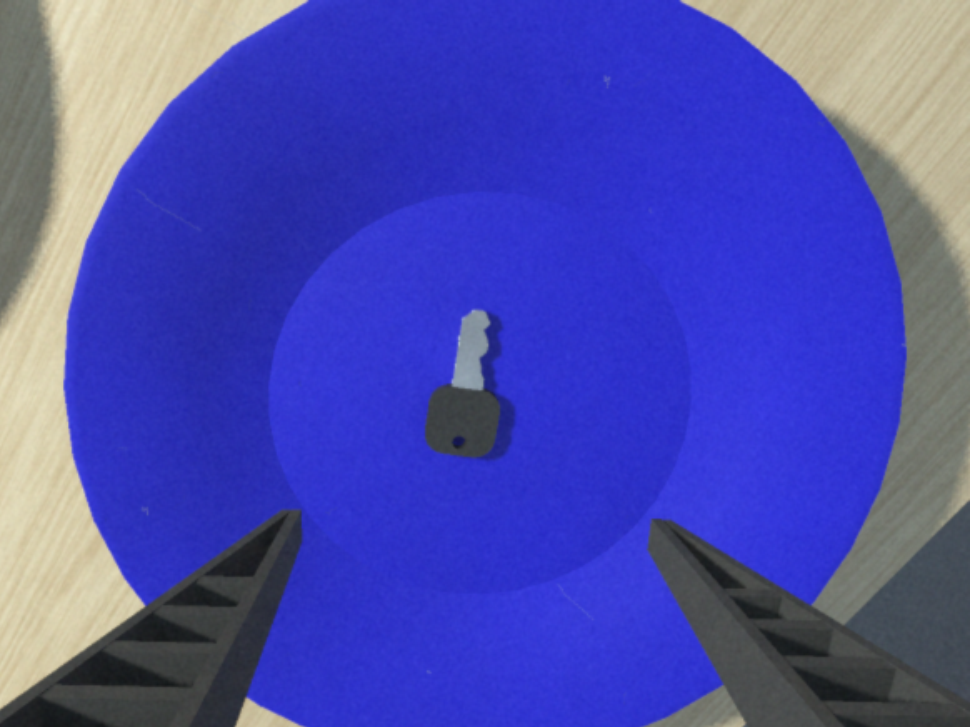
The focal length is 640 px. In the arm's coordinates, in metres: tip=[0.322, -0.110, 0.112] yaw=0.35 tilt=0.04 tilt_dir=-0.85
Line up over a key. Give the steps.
Key: pixel (464, 399)
Going straight down, the gripper lands at: (458, 413)
Error right in the picture: about 0.001 m
Error up in the picture: about 0.004 m
Picture right, in the arm's axes = (cos(yaw), sin(yaw)) = (cos(0.35), sin(0.35)) = (0.939, 0.343)
Picture up, in the arm's axes = (-sin(yaw), cos(yaw)) = (-0.343, 0.939)
Move = error right * picture right + error up * picture up = 0.001 * (0.939, 0.343) + 0.004 * (-0.343, 0.939) = (0.000, 0.004) m
Goal = tip + move = (0.322, -0.110) + (0.000, 0.004) = (0.322, -0.106) m
Distance to move = sqrt(0.000^2 + 0.004^2) = 0.004 m
Lined up before the move (within 0.02 m)? 0.004 < 0.02, so yes
